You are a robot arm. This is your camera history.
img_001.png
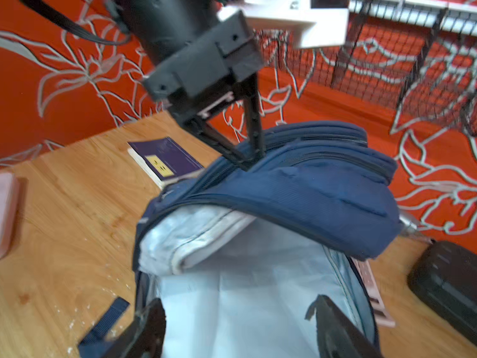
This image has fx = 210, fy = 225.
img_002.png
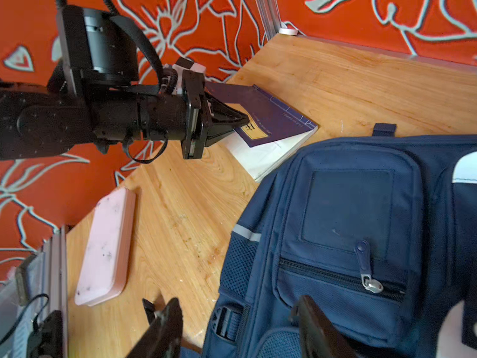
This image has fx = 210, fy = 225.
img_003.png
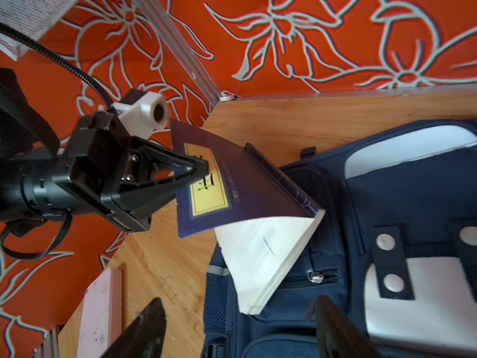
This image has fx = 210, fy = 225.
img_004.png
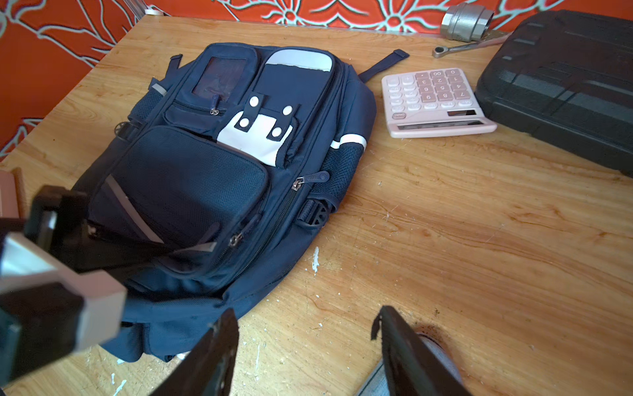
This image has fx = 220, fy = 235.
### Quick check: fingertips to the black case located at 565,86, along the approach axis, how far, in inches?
7.4

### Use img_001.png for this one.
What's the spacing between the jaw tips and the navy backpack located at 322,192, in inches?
3.9

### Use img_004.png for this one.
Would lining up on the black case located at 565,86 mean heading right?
Yes.

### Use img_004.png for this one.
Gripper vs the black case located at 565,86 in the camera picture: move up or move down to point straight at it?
up

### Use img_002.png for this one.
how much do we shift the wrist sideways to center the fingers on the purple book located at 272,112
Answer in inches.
2.6 right

